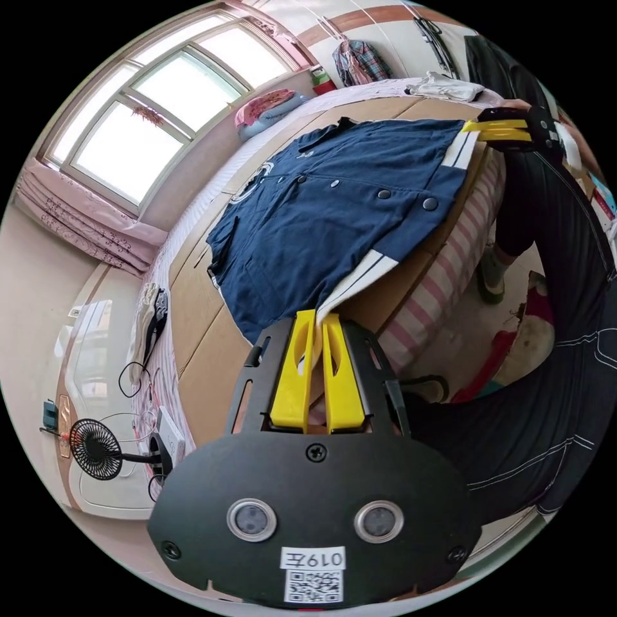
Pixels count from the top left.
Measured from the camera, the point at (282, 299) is 10.0 inches away.
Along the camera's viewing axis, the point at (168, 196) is 52.8 inches out.
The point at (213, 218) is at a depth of 26.5 inches.
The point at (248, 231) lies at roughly 16.0 inches from the camera.
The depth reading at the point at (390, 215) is 8.2 inches.
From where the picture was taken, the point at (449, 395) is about 22.1 inches away.
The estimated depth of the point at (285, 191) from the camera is 14.3 inches.
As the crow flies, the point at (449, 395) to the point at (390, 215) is 29.0 inches.
